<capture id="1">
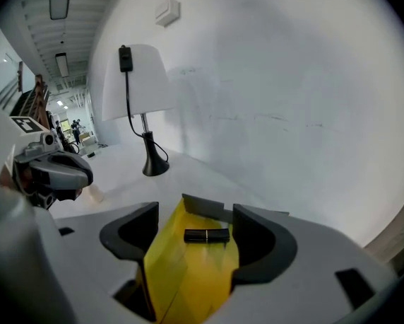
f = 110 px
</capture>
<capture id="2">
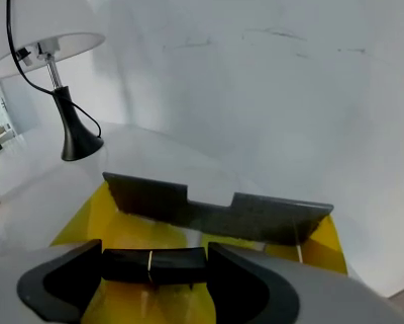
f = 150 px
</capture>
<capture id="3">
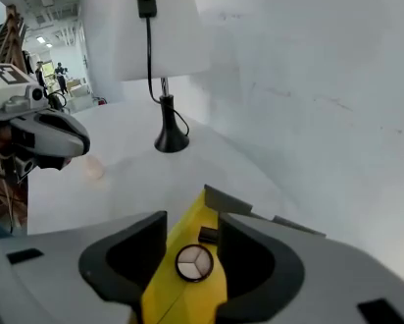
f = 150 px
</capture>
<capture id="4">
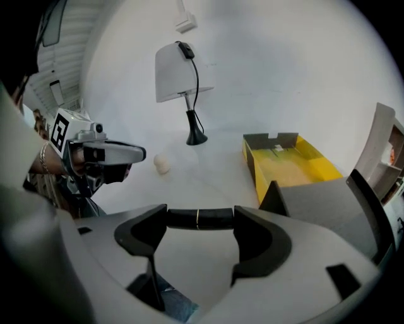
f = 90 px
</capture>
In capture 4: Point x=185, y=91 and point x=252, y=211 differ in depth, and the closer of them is point x=252, y=211.
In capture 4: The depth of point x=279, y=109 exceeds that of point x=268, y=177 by 12.6 centimetres.
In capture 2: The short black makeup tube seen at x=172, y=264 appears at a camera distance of 8.2 centimetres.
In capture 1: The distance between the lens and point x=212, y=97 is 28.0 centimetres.
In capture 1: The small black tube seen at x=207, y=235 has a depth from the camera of 16.1 centimetres.
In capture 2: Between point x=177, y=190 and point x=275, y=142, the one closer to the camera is point x=177, y=190.
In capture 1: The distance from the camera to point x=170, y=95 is 22.6 centimetres.
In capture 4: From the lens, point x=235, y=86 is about 34.1 centimetres away.
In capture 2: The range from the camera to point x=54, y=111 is 49.4 centimetres.
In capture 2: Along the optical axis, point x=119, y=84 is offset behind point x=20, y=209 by 18.3 centimetres.
